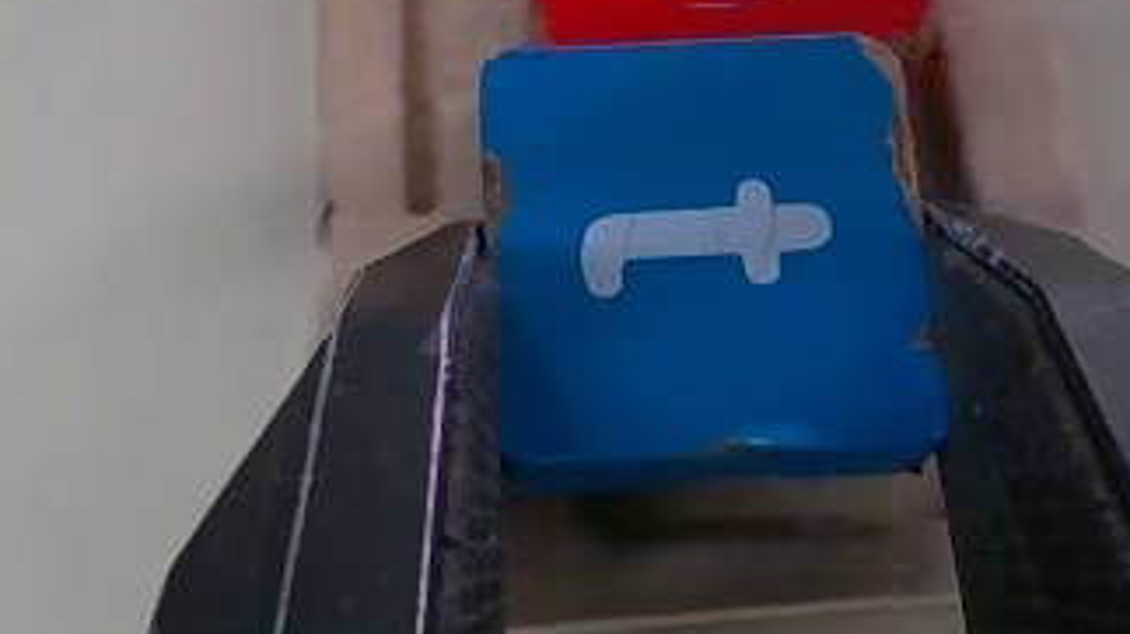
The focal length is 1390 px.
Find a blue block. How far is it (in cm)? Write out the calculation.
Position in the image: (701, 204)
Edge pixels: (701, 43), (727, 477)
Size in pixels = √((727 - 701)² + (477 - 43)²) = 435 px
Physical size ≈ 3.2 cm
Distance = focal length · physical size / size in pixels = 1390 · 3.2 / 435 = 10.2 cm
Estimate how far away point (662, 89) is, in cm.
10.0
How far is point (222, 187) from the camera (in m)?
0.120
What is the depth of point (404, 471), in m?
0.067
